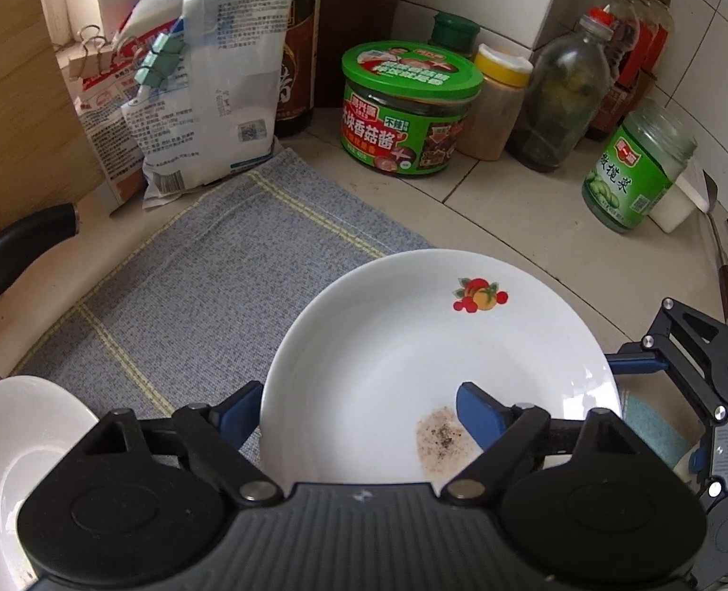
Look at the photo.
Say the depth of point [137, 281]. Report lengths in centimeters.
18.3

Is point [251, 267] further away from the camera than point [388, 189]? Reply YES or NO.
NO

Which is more close to camera, point [620, 306] or point [326, 366]?
point [326, 366]

Give the depth of point [510, 57] relative to the camera. Report lengths in centimeters.
22.1

What's the camera's distance to point [131, 200], in centimeters?
21.8

